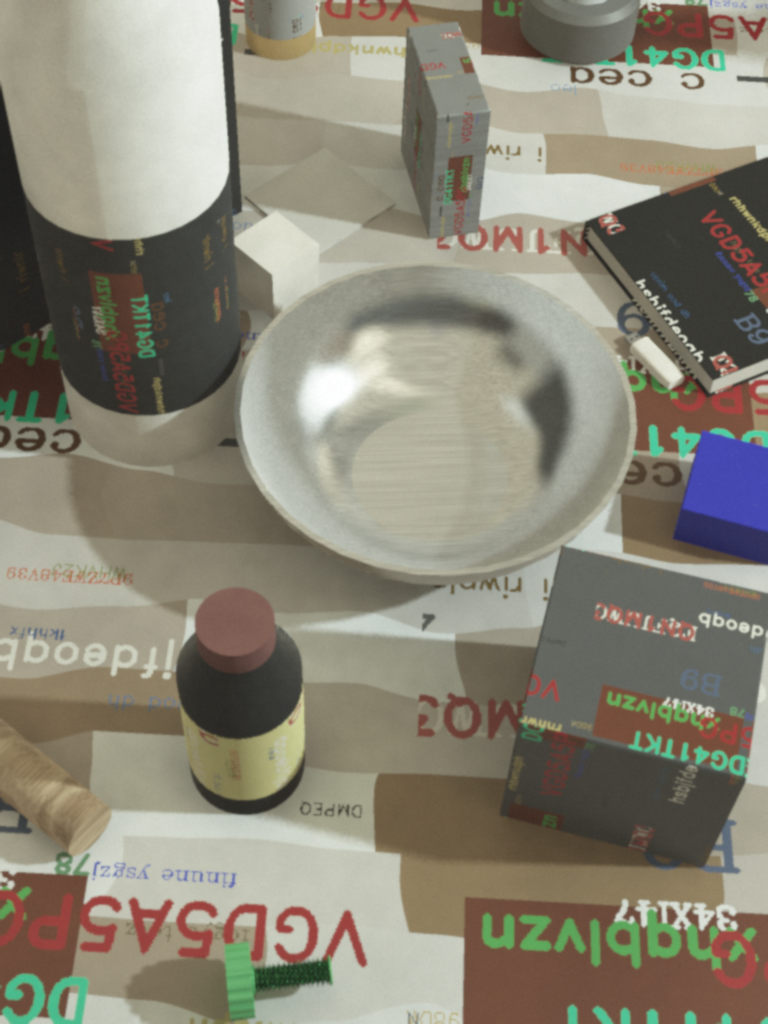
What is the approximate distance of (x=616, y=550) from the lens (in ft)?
2.494

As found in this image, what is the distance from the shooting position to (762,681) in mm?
721

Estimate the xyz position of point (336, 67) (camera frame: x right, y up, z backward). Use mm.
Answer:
(-28, 267, -957)

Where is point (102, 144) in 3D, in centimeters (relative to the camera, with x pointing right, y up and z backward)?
(-10.8, 14.1, -61.3)

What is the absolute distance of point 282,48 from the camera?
95.2 centimetres

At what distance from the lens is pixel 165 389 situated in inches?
28.94

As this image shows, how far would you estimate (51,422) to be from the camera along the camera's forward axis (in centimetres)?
79.5

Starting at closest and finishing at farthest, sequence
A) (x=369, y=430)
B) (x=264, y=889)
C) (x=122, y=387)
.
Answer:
(x=264, y=889)
(x=122, y=387)
(x=369, y=430)

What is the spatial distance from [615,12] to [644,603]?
0.445m

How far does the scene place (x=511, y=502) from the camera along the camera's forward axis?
2.522 feet

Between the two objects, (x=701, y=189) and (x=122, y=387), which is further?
(x=701, y=189)

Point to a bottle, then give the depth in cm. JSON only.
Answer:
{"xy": [242, 704], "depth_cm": 60.6}

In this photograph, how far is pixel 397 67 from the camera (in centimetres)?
95.9

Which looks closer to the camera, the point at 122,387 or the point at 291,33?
the point at 122,387

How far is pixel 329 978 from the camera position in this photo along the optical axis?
0.620 meters

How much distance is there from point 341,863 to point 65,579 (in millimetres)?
190

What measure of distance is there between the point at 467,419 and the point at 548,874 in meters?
0.240

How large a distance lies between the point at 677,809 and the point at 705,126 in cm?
46.4
